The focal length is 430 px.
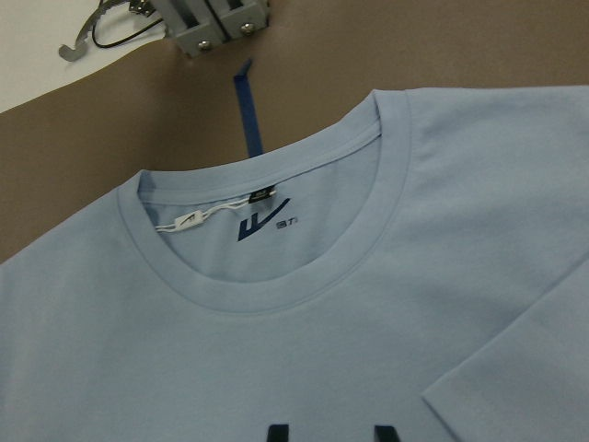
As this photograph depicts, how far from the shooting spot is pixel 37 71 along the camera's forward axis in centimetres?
53.3

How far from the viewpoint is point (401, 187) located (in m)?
0.237

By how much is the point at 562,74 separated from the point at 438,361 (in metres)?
0.171

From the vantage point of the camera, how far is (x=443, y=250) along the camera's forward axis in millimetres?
220

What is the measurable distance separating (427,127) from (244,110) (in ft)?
0.392

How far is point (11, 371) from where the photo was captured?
26.8cm

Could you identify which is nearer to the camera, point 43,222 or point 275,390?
point 275,390

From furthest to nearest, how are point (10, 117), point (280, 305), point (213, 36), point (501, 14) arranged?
point (10, 117) → point (213, 36) → point (501, 14) → point (280, 305)

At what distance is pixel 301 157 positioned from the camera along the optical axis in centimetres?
26.2

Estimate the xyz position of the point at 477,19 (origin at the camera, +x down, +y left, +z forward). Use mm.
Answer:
(-123, -112, 261)

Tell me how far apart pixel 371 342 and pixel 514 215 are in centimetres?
9.7

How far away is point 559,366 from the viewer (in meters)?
0.188

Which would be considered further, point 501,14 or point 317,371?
point 501,14

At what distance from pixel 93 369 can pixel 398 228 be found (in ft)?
0.642

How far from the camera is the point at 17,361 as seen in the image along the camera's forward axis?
0.269 meters

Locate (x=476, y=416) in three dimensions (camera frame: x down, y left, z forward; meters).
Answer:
(0.088, -0.081, 0.191)

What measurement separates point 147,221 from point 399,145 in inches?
6.51

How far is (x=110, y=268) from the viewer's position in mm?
273

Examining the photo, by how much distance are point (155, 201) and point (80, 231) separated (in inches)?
2.30

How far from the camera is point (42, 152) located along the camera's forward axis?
327 mm

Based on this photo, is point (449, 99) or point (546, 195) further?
point (449, 99)

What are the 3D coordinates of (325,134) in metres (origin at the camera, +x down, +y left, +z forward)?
(-0.052, -0.018, 0.263)

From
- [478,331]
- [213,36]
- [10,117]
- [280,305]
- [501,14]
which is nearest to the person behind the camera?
[478,331]
